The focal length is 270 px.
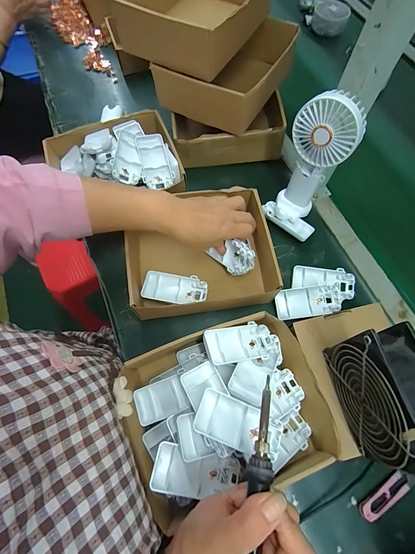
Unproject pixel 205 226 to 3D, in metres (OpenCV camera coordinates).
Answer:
(-0.003, -0.068, 0.368)

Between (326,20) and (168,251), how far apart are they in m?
0.74

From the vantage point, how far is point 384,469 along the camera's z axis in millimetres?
352

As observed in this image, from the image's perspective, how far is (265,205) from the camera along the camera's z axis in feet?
1.61

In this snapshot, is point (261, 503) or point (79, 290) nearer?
point (261, 503)

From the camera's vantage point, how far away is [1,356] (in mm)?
220

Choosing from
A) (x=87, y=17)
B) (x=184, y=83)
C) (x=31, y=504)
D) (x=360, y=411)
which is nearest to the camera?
(x=31, y=504)

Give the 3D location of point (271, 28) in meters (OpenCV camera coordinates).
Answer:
(0.113, -0.437, 0.483)

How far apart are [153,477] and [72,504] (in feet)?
0.35

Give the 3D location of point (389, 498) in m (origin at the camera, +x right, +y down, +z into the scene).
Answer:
(0.223, 0.271, 0.335)

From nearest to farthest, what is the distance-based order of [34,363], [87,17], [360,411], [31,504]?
[31,504] → [34,363] → [360,411] → [87,17]

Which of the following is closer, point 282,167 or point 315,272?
point 315,272

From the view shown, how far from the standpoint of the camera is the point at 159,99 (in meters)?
0.50

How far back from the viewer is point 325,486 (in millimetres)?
351

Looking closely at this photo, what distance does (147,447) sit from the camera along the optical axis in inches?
13.43

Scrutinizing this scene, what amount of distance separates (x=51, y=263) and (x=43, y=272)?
33mm

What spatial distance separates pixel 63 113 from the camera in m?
0.61

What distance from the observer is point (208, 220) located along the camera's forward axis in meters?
0.37

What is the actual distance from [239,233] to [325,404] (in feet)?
0.80

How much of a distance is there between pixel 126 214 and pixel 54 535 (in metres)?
0.29

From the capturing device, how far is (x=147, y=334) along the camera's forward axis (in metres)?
0.42

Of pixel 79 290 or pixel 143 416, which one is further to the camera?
pixel 79 290

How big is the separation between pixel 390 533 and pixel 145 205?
0.49m
